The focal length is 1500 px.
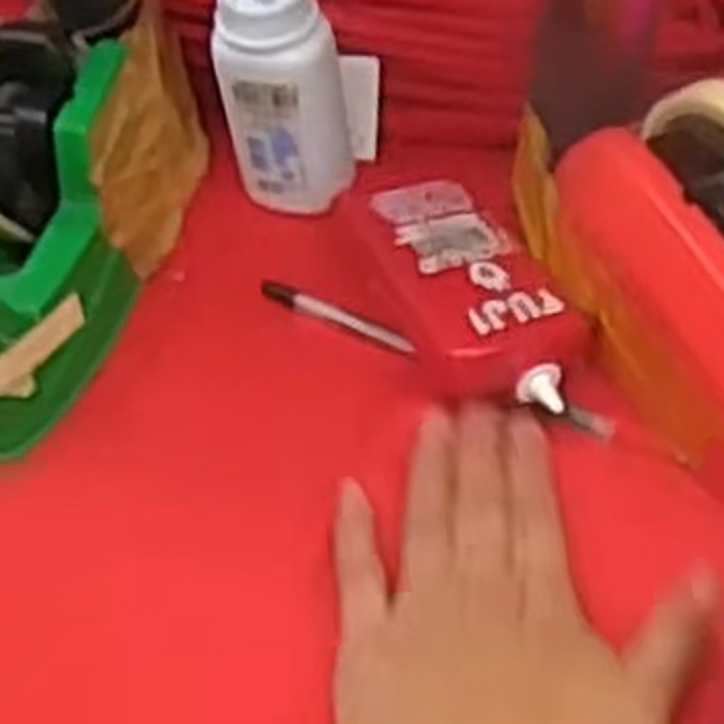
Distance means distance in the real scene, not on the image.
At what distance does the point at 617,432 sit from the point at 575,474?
0.02 m

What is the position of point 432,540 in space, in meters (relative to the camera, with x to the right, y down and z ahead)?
(0.023, 0.057, 0.491)

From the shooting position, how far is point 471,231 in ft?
1.79

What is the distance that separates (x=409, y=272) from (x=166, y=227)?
0.394ft

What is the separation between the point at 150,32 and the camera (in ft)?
1.90

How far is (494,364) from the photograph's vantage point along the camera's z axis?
0.51m

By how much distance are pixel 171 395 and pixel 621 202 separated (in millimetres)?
187

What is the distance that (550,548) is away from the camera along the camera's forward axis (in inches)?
19.03

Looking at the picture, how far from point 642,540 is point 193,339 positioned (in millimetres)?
192

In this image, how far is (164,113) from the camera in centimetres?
58.8

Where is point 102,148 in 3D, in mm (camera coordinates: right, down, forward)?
(-91, -77, 549)

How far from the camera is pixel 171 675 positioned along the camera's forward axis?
0.54 m

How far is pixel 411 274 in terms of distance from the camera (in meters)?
0.52

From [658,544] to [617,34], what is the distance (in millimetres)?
167

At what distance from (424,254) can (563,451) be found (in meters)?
0.09

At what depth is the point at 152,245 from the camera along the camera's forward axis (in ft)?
1.94

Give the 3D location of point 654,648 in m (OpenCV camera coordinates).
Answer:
(0.087, 0.085, 0.446)

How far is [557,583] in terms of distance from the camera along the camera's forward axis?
47.3 centimetres
